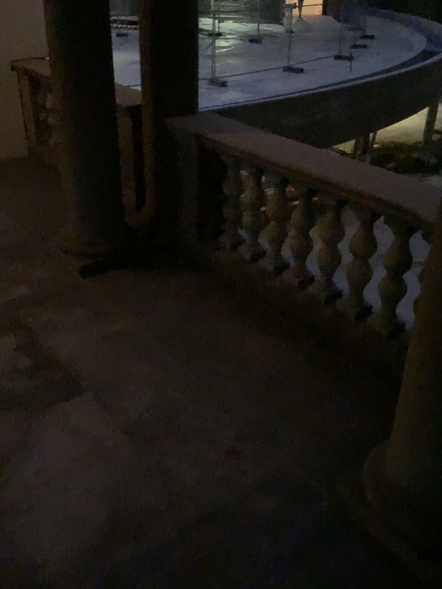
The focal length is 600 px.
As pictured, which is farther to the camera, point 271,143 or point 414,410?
point 271,143

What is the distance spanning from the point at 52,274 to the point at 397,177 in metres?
2.43

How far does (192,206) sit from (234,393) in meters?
1.66

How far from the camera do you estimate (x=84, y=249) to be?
4.31 metres

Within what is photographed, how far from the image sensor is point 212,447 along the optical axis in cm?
281

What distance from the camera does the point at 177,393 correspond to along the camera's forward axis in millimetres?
3151

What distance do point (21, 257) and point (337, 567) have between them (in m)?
3.18

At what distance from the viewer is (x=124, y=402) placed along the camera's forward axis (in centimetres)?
308

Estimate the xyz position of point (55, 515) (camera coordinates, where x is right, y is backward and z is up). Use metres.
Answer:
(-0.67, -2.44, -0.90)

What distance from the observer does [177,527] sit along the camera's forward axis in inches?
94.9

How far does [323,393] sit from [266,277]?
1005 millimetres

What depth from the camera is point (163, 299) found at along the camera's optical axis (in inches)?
156

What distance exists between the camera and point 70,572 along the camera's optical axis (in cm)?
222

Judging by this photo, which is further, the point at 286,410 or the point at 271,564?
the point at 286,410

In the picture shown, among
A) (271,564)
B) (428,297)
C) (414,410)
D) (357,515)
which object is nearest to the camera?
(428,297)

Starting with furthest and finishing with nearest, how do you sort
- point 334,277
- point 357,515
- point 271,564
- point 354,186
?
point 334,277
point 354,186
point 357,515
point 271,564

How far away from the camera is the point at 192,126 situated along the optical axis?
3.98m

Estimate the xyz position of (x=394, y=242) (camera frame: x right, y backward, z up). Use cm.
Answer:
(91, -321, 27)

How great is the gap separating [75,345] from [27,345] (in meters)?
0.28

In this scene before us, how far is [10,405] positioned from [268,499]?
54.4 inches

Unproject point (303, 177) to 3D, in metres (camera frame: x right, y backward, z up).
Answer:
(0.45, -3.33, 0.65)

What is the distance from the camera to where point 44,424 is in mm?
2907

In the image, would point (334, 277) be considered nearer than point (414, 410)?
No
